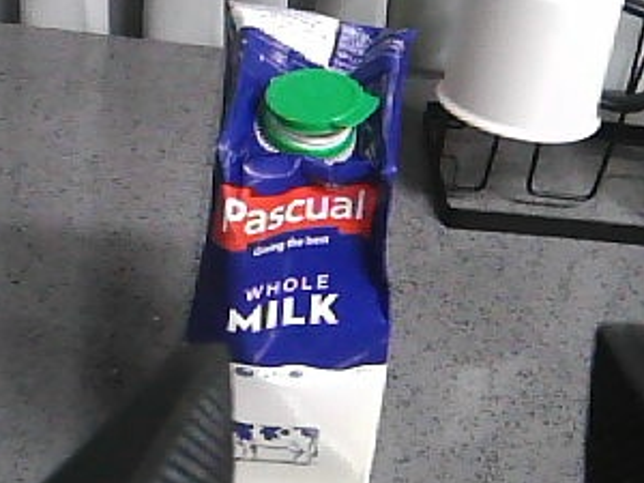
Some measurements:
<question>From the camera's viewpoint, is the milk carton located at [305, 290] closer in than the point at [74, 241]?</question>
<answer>Yes</answer>
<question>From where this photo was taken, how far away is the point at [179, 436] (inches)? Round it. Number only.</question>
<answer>4</answer>
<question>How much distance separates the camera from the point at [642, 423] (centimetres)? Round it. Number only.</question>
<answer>10</answer>
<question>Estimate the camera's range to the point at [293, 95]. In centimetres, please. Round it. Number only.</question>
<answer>33</answer>
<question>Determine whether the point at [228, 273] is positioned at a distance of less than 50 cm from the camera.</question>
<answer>Yes</answer>
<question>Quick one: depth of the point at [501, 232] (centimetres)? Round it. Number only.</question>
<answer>62</answer>
